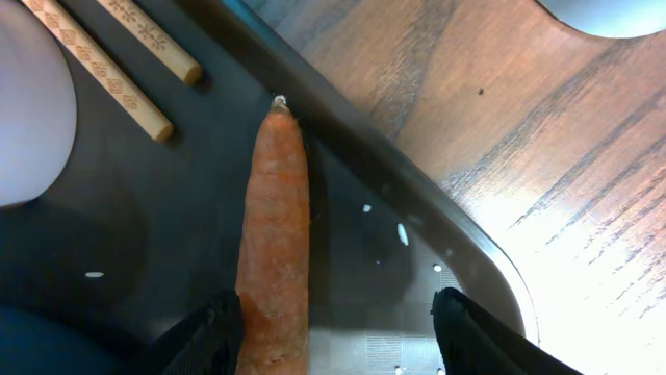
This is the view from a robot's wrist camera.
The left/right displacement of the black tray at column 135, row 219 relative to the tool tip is 7 cm left.
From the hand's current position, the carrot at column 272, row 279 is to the left.
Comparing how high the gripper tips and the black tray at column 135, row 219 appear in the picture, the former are lower.
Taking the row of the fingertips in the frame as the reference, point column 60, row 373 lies below it.
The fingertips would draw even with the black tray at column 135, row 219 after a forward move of 3 cm.
